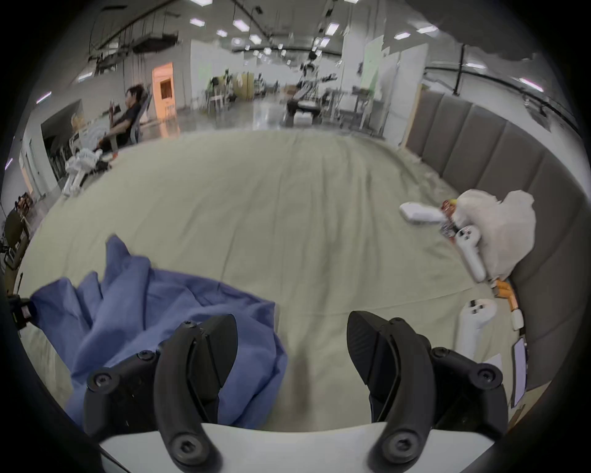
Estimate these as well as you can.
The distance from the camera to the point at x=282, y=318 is 17.4 centimetres.
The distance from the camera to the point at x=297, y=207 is 30.1 centimetres.
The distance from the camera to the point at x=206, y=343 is 6.7 centimetres.
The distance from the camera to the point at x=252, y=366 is 13.3 centimetres.
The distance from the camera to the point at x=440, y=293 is 20.1 centimetres.
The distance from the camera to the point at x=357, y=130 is 283.9 centimetres.
